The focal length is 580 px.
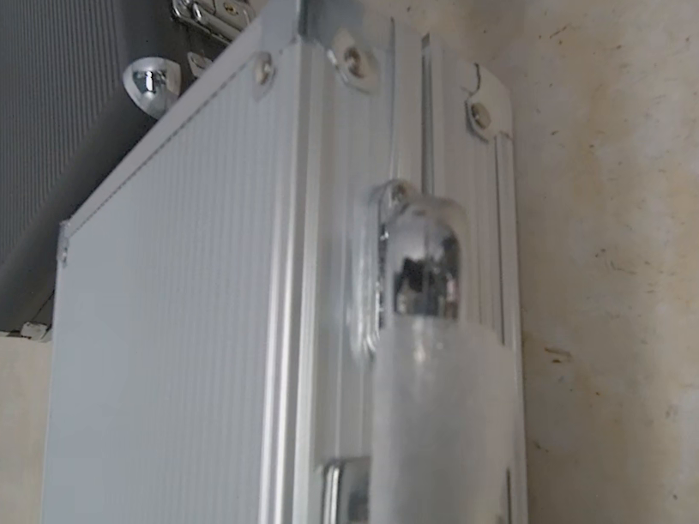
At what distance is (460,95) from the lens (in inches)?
4.99

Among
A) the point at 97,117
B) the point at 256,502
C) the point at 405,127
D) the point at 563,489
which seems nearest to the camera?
the point at 256,502

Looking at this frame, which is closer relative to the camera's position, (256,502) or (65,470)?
(256,502)

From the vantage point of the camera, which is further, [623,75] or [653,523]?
[623,75]

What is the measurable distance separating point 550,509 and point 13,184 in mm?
277

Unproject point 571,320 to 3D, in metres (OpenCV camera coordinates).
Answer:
(0.061, 0.015, 0.152)

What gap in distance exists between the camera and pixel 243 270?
0.114 metres

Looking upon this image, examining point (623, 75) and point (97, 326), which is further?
point (97, 326)

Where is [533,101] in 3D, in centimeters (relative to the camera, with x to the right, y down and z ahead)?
(5.7, -4.4, 17.4)

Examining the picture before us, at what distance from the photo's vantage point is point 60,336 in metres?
0.224

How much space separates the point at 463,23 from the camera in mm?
199

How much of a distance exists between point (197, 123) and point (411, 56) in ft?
0.185

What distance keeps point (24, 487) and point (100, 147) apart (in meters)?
0.287

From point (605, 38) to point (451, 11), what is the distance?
0.197 feet

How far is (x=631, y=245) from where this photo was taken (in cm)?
14.5

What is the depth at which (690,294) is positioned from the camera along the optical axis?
0.133 meters

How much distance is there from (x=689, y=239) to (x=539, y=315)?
0.042 meters

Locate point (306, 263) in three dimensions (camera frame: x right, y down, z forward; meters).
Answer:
(-0.007, 0.001, 0.102)

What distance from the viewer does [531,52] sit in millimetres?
178

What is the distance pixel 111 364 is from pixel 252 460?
0.292ft

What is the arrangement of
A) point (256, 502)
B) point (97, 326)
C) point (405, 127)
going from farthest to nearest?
point (97, 326) → point (405, 127) → point (256, 502)

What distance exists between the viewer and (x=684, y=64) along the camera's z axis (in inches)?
5.71

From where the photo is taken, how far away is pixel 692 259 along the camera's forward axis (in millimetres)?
134
